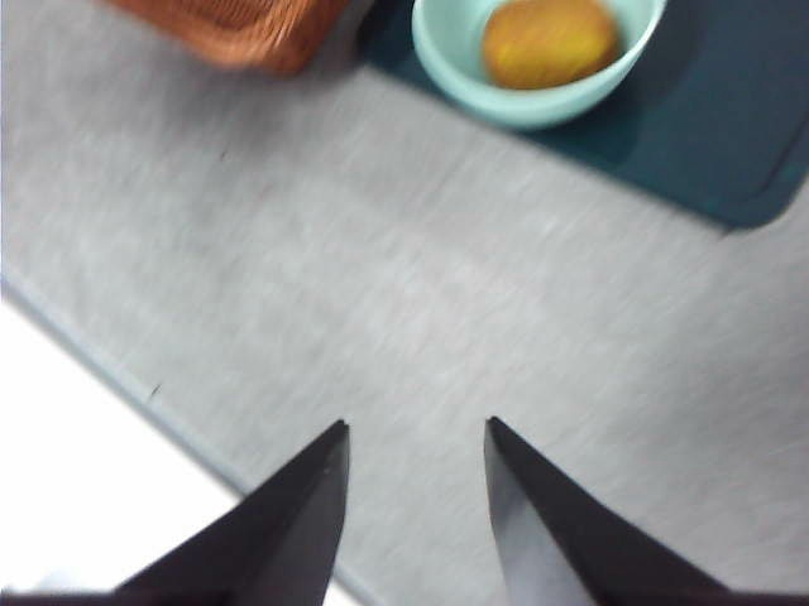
Along the approach direction, how far is the yellow-brown fruit at (x=549, y=44) past the fingertips? Roughly is fine. -> 21 cm
As seen by the hand camera, should the hand move up or down to line up on the yellow-brown fruit at (x=549, y=44)? -> Up
The gripper needs to line up with the yellow-brown fruit at (x=549, y=44); what side-to-side move does that take? Roughly is fine. -> Right by 7 cm
